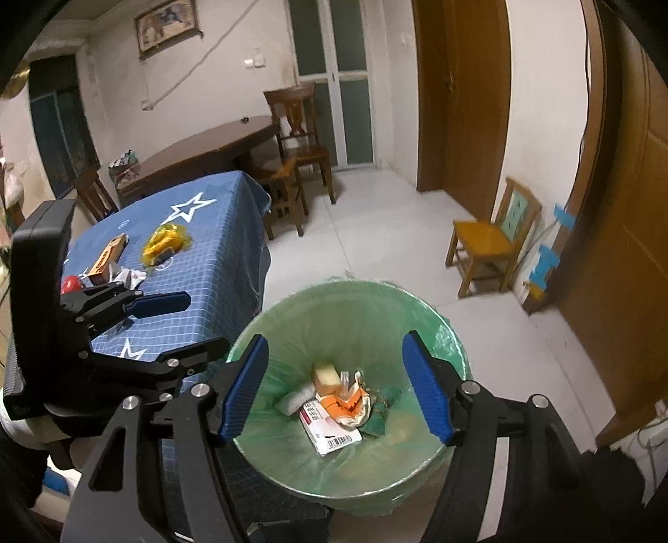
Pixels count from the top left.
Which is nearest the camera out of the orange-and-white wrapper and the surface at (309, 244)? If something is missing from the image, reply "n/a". The orange-and-white wrapper
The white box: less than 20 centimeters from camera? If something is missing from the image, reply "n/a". No
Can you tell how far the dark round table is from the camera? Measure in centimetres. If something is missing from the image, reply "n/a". Roughly 108.9 centimeters
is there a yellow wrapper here Yes
